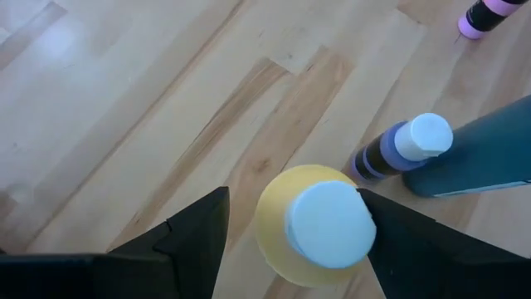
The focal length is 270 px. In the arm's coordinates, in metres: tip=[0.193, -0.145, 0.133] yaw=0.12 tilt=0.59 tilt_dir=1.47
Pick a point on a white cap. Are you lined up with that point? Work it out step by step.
White cap: at (320, 224)
Where the gripper would land: (292, 198)
Error right in the image: about 0.003 m
Error up in the image: about -0.009 m
Image right, in the arm's axes = (cos(yaw), sin(yaw)) = (cos(0.12), sin(0.12)) = (0.993, 0.120)
Image up, in the arm's axes = (-sin(yaw), cos(yaw)) = (-0.120, 0.993)
Move = error right * image right + error up * image up = 0.003 * (0.993, 0.120) + (-0.009) * (-0.120, 0.993) = (0.004, -0.009) m
Target = tip + move = (0.193, -0.145) + (0.004, -0.009) = (0.197, -0.154) m
Distance to move = sqrt(0.004^2 + (-0.009)^2) = 0.010 m
Lined up (within 0.02 m)? 0.010 < 0.02, so yes
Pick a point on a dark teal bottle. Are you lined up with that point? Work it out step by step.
Dark teal bottle: at (473, 159)
Where the gripper would land: (292, 198)
Error right in the image: about 0.134 m
Error up in the image: about 0.029 m
Image right, in the arm's axes = (cos(yaw), sin(yaw)) = (cos(0.12), sin(0.12)) = (0.993, 0.120)
Image up, in the arm's axes = (-sin(yaw), cos(yaw)) = (-0.120, 0.993)
Move = error right * image right + error up * image up = 0.134 * (0.993, 0.120) + 0.029 * (-0.120, 0.993) = (0.130, 0.045) m
Target = tip + move = (0.193, -0.145) + (0.130, 0.045) = (0.323, -0.100) m
Distance to move = sqrt(0.130^2 + 0.045^2) = 0.138 m
Lined up (within 0.02 m)? 0.138 >= 0.02, so no
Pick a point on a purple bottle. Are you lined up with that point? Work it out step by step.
Purple bottle: at (399, 154)
Where the gripper would land: (292, 198)
Error right in the image: about 0.087 m
Error up in the image: about 0.033 m
Image right, in the arm's axes = (cos(yaw), sin(yaw)) = (cos(0.12), sin(0.12)) = (0.993, 0.120)
Image up, in the arm's axes = (-sin(yaw), cos(yaw)) = (-0.120, 0.993)
Move = error right * image right + error up * image up = 0.087 * (0.993, 0.120) + 0.033 * (-0.120, 0.993) = (0.082, 0.043) m
Target = tip + move = (0.193, -0.145) + (0.082, 0.043) = (0.275, -0.102) m
Distance to move = sqrt(0.082^2 + 0.043^2) = 0.093 m
Lined up (within 0.02 m)? 0.093 >= 0.02, so no
